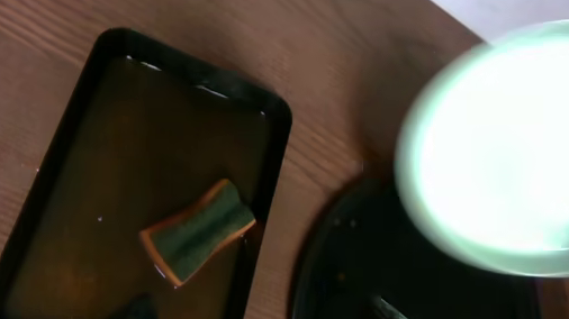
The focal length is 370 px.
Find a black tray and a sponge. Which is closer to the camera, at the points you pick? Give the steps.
Black tray: pixel (369, 256), depth ≈ 40.8 cm
Sponge: pixel (183, 239), depth ≈ 31.9 cm
Compare the depths: 31.9 < 40.8
Closer: sponge
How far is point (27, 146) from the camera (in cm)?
30.5
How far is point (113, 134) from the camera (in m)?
0.329
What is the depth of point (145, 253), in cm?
32.2
